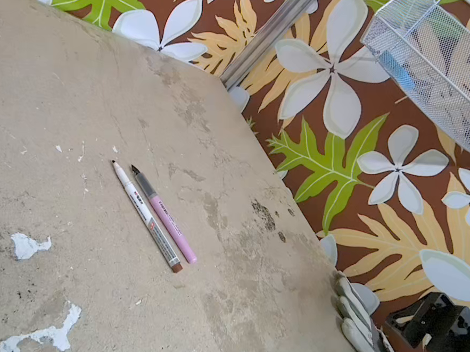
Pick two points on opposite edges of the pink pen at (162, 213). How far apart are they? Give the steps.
Actual size ≈ 12.2 cm
Edge pixels: (132, 165), (194, 262)
Apparent size = √((194 − 132)² + (262 − 165)²) = 115 px
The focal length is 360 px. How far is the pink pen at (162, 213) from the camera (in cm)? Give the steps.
Distance from the camera = focal length × actual size ÷ apparent size = 360 × 12.2 ÷ 115 = 38.2 cm
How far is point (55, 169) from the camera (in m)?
0.329
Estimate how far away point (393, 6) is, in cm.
55.5
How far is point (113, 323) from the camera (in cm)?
28.5
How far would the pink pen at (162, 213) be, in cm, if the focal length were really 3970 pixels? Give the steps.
Distance from the camera = focal length × actual size ÷ apparent size = 3970 × 12.2 ÷ 115 = 421.2 cm
